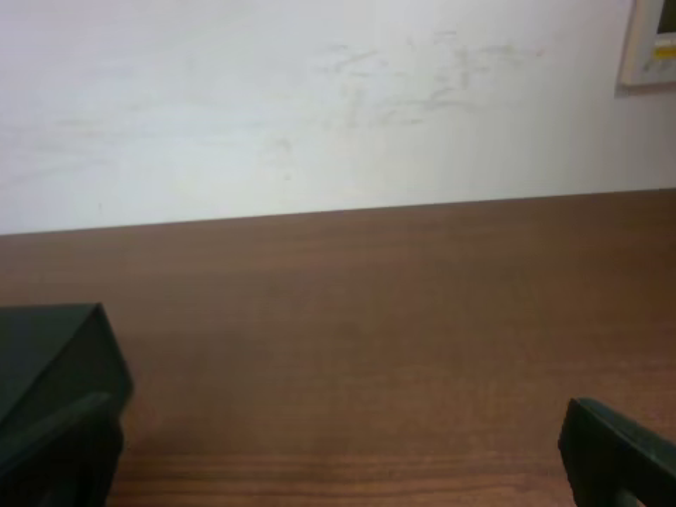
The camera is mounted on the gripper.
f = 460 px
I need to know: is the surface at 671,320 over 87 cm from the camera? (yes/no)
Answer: no
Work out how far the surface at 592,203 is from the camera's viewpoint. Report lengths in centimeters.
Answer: About 59.3 cm from the camera.
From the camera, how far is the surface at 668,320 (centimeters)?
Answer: 37.9 cm from the camera.
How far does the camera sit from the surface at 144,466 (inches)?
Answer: 11.6 in.
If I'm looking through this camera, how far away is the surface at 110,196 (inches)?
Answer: Maybe 24.5 in.
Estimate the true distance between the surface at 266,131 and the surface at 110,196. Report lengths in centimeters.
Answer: The distance is about 23.6 cm.
